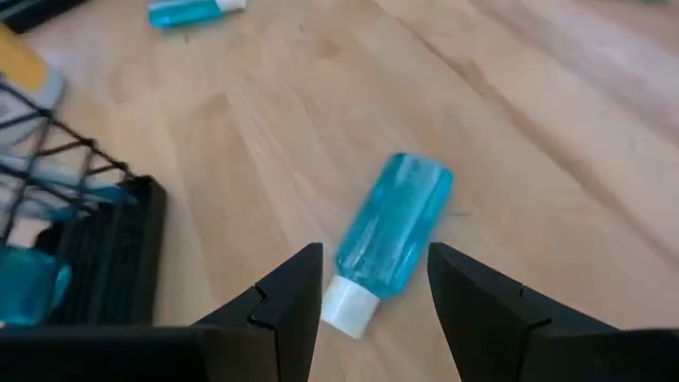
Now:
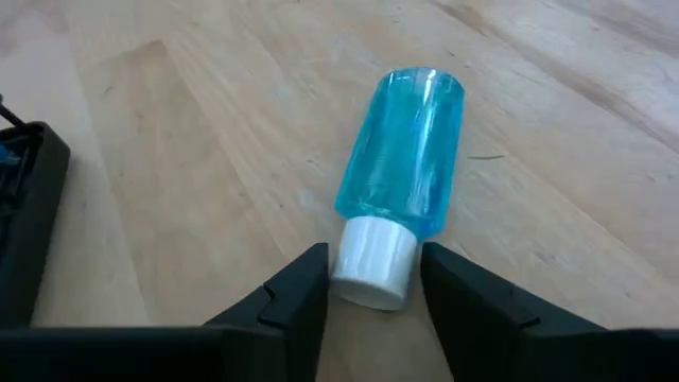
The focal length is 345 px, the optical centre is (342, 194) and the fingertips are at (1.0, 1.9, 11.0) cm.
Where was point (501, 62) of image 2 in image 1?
[490, 123]
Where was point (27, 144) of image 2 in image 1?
[141, 191]
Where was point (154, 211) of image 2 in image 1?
[222, 242]
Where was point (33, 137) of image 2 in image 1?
[145, 185]
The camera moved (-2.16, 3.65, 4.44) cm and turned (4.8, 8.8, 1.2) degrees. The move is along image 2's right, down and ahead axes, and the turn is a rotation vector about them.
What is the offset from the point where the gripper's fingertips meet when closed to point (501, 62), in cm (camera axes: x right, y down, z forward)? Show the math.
In image 1: (490, 123)
Lens distortion: small
With the camera's turn undone = (490, 123) rotated by (-4.8, -8.8, -1.2) degrees = (428, 153)
Parallax in y = 153 - 62 = 91 px
Pixels from centre = 153 - 194 = -41 px
Depth = (focal length * move down - pixels from centre * move ahead) / parallax = (345 * 3.65 - (-41) * 4.44) / 91 = (1259.25 - (-182.04)) / 91 = 1441.29 / 91 = 15.8 cm
Right of the camera = (x - centre x) * depth / focal length = (501 - 342) * 15.8 / 345 = 7.3 cm
Down from the camera = (y - centre y) * depth / focal length = (62 - 194) * 15.8 / 345 = -6.0 cm
From the fingertips = (right, down, depth) - fingertips = (7.3, -6.0, 15.8) - (1.0, 1.9, 11.0) = (6.3, -7.9, 4.8) cm
If I closed now, would that point be between the fingertips? no
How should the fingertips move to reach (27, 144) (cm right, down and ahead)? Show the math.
In image 1: (141, 191)
Lens distortion: small
With the camera's turn undone = (141, 191) rotated by (-4.8, -8.8, -1.2) degrees = (62, 227)
Parallax in y = 227 - 144 = 83 px
Pixels from centre = 227 - 194 = 33 px
Depth = (focal length * move down - pixels from centre * move ahead) / parallax = (345 * 3.65 - 33 * 4.44) / 83 = (1259.25 - 146.52) / 83 = 1112.73 / 83 = 13.4 cm
Right of the camera: about -12.4 cm
Down from the camera: about -2.0 cm
From the fingertips = (right, down, depth) - fingertips = (-12.4, -2.0, 13.4) - (1.0, 1.9, 11.0) = (-13.4, -3.9, 2.4) cm
If I closed now, would that point be between the fingertips? no
